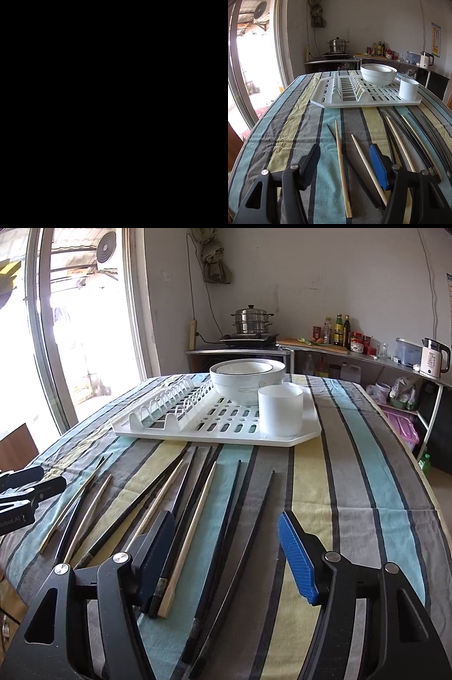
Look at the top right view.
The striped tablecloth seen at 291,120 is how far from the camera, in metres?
0.264 m
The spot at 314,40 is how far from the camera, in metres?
1.359 m
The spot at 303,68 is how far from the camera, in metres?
1.283 m
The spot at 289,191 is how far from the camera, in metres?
0.046 m
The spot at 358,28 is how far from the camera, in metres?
1.272 m
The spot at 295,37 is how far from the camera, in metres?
0.949 m
